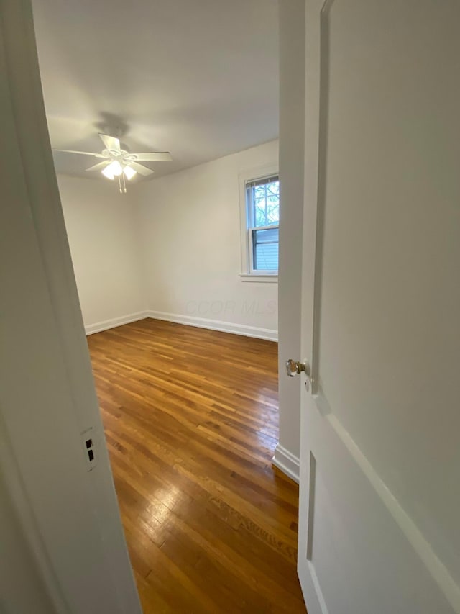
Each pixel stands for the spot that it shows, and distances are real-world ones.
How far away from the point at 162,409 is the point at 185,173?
3484 millimetres

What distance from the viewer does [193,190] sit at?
3898mm

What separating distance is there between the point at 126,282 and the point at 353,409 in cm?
496

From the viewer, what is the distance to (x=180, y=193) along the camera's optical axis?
13.3 feet

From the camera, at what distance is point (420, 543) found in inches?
13.4

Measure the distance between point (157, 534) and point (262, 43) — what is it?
9.56 ft

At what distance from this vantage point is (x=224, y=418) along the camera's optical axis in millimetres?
2051

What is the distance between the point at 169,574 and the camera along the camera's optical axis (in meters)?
1.10

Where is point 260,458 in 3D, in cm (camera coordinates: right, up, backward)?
(21, -102, -166)

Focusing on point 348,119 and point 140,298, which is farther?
point 140,298

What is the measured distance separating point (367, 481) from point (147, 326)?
4583 mm

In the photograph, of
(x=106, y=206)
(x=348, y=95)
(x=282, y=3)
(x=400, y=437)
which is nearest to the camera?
(x=400, y=437)

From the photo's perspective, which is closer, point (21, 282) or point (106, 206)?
point (21, 282)

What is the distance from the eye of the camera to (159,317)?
16.7 ft

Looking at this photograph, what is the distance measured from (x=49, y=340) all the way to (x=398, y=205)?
2.07ft

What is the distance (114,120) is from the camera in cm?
232

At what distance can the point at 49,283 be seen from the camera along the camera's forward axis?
0.46 m

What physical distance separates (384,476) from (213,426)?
1.72m

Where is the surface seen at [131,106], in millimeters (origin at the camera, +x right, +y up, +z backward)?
(-859, 1736, -2133)

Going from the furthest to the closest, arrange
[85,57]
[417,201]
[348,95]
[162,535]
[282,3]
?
1. [85,57]
2. [162,535]
3. [282,3]
4. [348,95]
5. [417,201]

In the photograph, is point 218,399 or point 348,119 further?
point 218,399

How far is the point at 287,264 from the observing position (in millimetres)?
1228

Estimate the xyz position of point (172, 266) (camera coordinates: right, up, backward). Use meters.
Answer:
(-1.06, 0.75, -4.55)
